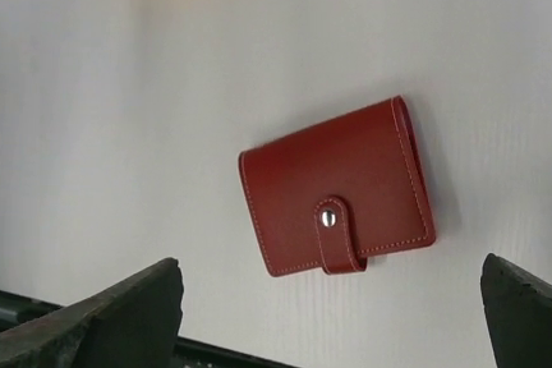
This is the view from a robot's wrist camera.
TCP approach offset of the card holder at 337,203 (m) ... 0.09
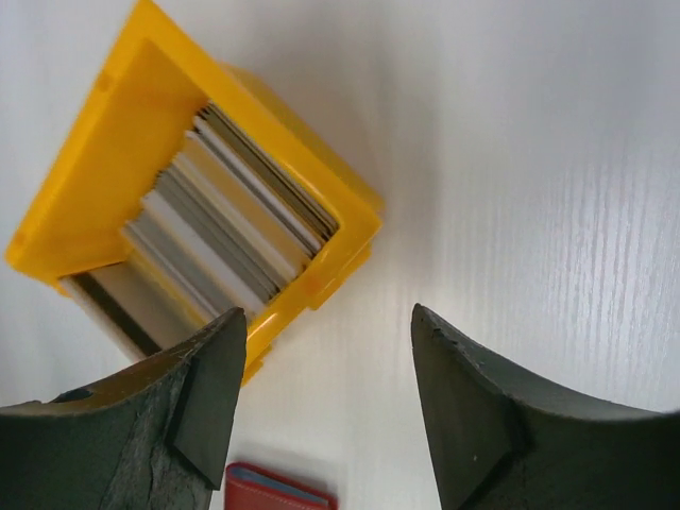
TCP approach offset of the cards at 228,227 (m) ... 0.06
